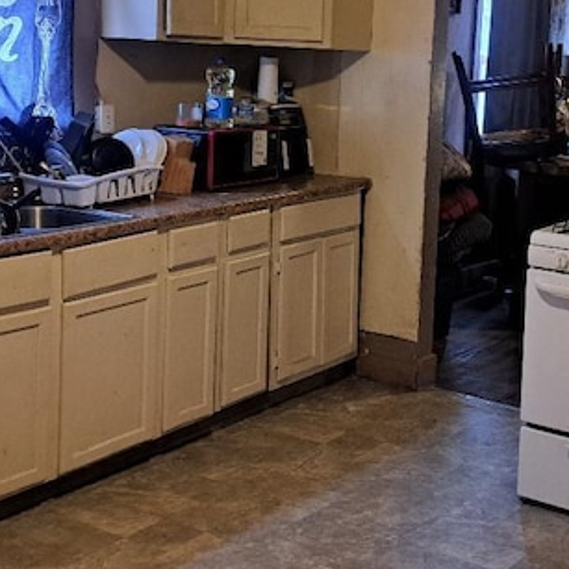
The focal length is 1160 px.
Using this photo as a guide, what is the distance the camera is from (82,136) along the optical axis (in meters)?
4.03

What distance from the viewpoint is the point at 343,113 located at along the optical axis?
4.77 m

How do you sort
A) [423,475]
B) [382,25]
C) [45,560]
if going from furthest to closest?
[382,25] > [423,475] > [45,560]

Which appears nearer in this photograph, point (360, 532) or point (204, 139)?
point (360, 532)

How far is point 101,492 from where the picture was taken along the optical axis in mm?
3659

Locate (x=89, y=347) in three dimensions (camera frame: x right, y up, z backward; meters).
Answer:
(-0.58, -0.18, -3.54)

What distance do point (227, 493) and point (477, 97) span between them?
12.0 ft

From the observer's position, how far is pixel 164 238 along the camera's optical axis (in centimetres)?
374

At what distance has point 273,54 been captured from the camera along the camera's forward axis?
16.2 ft

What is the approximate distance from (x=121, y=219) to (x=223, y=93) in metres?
1.15

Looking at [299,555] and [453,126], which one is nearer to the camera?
[299,555]

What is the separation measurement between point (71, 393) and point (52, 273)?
0.38 metres

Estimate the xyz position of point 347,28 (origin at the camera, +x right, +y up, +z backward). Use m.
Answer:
(0.25, 1.00, -4.50)

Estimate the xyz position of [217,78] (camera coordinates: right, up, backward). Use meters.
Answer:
(-0.26, 0.81, -4.56)

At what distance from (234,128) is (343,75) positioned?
67 cm

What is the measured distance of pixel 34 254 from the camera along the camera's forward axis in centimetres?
328

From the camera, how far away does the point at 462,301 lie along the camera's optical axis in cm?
616

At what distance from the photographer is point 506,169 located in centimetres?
622

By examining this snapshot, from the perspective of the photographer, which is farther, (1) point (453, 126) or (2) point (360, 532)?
(1) point (453, 126)

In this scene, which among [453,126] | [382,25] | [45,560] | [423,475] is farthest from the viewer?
[453,126]

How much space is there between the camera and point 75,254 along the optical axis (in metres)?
3.42

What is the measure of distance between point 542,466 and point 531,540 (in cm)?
27

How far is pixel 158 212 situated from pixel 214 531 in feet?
3.33
